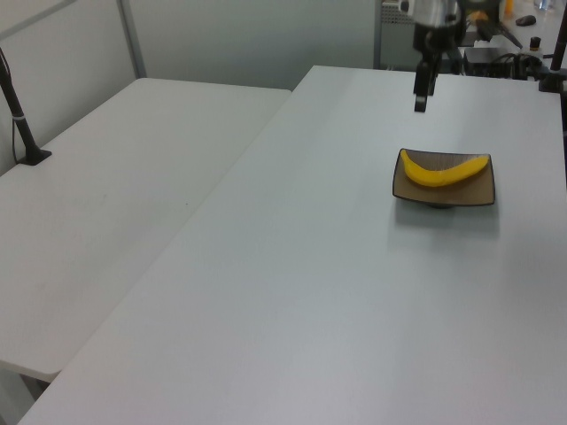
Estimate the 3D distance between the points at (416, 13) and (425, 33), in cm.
3.9
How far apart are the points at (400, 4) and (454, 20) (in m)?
0.13
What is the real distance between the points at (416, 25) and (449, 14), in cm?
7.5
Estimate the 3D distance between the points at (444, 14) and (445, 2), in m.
0.02
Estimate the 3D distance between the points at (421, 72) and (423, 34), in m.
0.07
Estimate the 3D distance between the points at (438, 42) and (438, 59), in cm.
6.4
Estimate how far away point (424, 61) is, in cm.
104.2
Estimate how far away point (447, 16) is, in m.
0.98
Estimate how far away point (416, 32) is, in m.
1.03
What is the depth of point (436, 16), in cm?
98.4
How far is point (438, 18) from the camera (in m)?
0.98
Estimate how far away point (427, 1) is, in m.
0.98
